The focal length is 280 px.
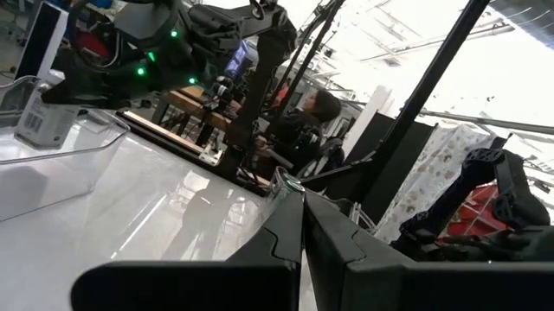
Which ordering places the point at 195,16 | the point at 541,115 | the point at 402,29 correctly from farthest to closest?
the point at 402,29, the point at 541,115, the point at 195,16

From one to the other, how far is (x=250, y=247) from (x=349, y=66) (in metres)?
5.020

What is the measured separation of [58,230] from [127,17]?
25.8cm

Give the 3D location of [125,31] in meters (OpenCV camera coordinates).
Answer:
(-0.166, -0.136, 0.299)

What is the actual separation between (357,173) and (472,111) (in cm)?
409.4

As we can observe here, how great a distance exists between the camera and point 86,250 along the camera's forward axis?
0.319 m

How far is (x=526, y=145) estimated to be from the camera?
3.573m

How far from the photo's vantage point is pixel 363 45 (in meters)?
4.551

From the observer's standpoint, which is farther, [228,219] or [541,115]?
[541,115]

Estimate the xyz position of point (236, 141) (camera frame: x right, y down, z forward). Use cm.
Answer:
(-10.9, -4.3, 72.5)

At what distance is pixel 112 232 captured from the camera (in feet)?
1.199

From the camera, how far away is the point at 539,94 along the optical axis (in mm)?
3053

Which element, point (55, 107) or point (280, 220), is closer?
point (280, 220)

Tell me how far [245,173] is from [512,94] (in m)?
3.944

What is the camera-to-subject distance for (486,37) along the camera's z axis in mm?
2958

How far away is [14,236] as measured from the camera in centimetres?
29.0

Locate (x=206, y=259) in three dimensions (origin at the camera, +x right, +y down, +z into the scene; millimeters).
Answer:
(-107, 151, 414)

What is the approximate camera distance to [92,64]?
0.324 metres

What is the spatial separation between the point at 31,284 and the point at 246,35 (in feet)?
1.373

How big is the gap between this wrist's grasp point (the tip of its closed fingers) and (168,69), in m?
0.318

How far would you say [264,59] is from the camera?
626 mm

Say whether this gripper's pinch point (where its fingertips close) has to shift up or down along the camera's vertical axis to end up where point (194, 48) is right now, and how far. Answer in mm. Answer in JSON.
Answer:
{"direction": "up", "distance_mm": 163}

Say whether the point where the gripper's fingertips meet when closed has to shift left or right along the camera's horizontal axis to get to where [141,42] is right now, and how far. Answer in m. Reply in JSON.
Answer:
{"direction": "left", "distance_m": 0.159}

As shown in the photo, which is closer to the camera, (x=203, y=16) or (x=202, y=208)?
(x=203, y=16)

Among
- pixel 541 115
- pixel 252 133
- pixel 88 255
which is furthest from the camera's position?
pixel 541 115

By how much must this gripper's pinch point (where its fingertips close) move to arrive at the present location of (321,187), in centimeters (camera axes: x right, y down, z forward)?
(10.4, 6.1, 64.1)

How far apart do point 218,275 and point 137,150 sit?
2.278 ft
